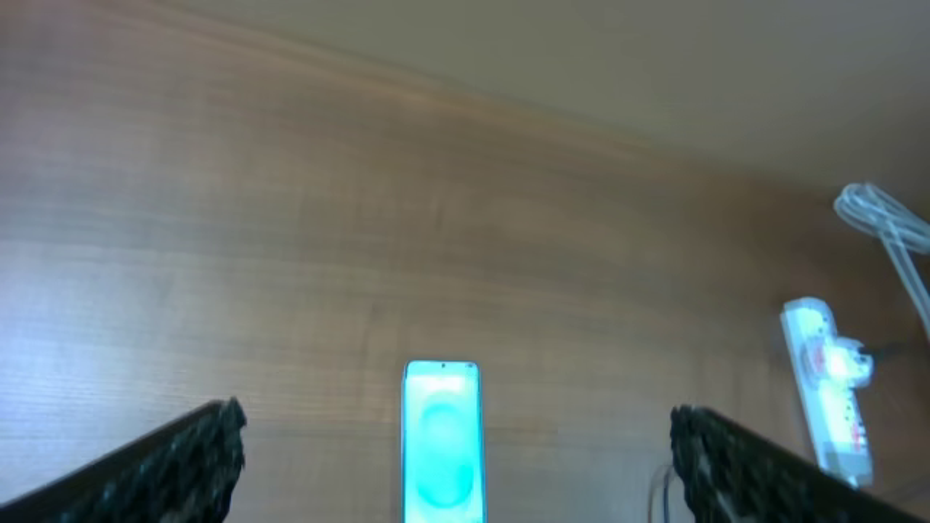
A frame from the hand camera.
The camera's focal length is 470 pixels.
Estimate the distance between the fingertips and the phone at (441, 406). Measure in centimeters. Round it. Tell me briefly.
Approximately 33 centimetres.
